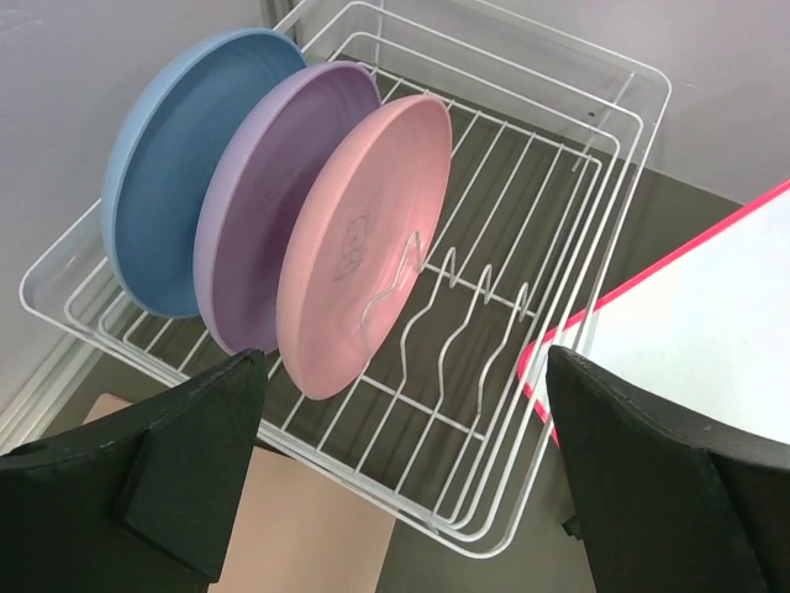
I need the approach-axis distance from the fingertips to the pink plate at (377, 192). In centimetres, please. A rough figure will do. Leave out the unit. 17
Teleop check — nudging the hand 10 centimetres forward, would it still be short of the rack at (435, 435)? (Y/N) N
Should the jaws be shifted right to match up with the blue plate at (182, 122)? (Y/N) N
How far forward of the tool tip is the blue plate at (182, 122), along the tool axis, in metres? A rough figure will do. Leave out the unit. 0.16
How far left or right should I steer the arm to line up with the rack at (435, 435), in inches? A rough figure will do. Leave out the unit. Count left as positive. -1
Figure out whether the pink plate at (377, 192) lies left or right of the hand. left
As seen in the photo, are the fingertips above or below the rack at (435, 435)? above
